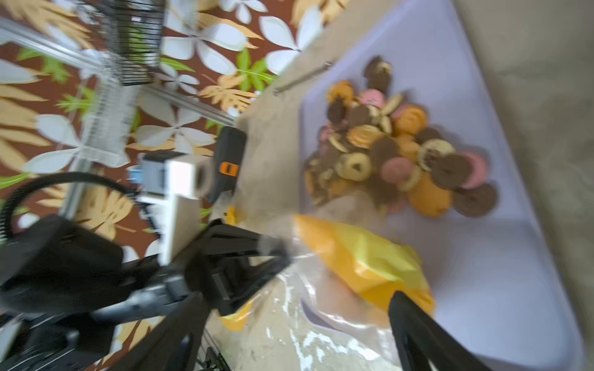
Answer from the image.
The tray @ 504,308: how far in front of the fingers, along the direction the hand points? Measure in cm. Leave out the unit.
4.0
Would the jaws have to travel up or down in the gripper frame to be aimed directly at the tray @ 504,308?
down
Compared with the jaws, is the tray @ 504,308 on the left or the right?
right
